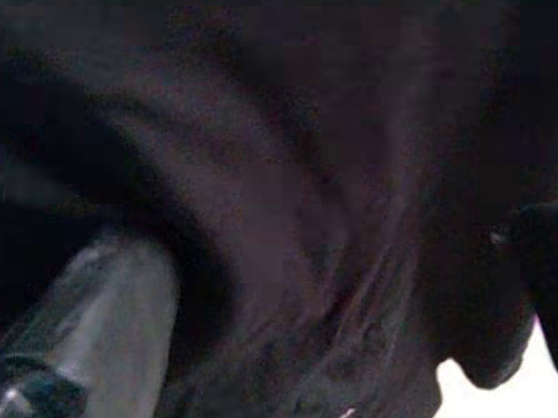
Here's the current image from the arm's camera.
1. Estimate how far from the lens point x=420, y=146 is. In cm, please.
roughly 11.0 cm
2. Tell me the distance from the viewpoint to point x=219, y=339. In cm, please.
roughly 10.1 cm
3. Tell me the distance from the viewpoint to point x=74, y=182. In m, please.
roughly 0.085 m
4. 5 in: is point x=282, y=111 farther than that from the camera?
nope
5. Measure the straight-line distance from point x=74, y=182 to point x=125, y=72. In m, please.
roughly 0.022 m
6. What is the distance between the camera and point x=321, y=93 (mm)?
roughly 101 mm
